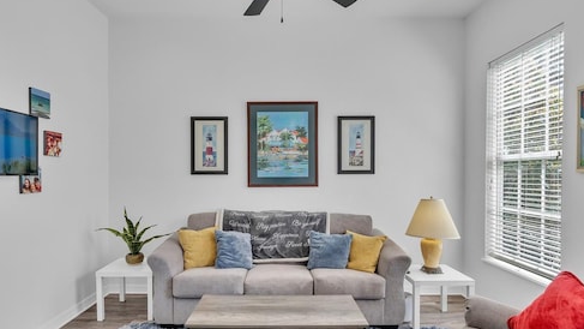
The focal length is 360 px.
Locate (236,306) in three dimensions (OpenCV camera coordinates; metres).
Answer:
(-0.35, 0.91, 2.24)

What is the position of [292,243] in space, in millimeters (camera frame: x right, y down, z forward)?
(-3, 757, 3399)

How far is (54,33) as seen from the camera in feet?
9.76

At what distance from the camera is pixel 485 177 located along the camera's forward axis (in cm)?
357

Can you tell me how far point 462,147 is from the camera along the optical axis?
3.93m

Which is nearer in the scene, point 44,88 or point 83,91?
point 44,88

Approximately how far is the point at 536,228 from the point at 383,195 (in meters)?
1.40

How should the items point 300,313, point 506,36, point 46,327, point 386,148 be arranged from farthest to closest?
point 386,148
point 506,36
point 46,327
point 300,313

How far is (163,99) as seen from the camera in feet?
12.6

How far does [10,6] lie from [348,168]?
316cm

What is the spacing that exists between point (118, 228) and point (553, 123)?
13.4 ft

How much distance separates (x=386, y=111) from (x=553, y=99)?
149cm

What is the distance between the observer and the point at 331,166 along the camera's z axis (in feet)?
12.7

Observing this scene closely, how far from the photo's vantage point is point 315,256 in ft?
10.4

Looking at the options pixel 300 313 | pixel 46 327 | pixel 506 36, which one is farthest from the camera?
pixel 506 36

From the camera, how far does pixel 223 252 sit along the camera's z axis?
3.11 metres

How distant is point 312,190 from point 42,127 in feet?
8.29

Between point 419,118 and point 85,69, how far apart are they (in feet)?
11.2

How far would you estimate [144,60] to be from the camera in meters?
3.84

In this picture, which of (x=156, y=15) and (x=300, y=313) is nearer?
(x=300, y=313)

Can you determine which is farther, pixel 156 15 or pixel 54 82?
pixel 156 15

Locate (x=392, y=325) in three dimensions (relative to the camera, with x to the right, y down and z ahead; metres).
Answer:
(0.82, 1.32, 2.89)

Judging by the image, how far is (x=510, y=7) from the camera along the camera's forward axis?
323cm
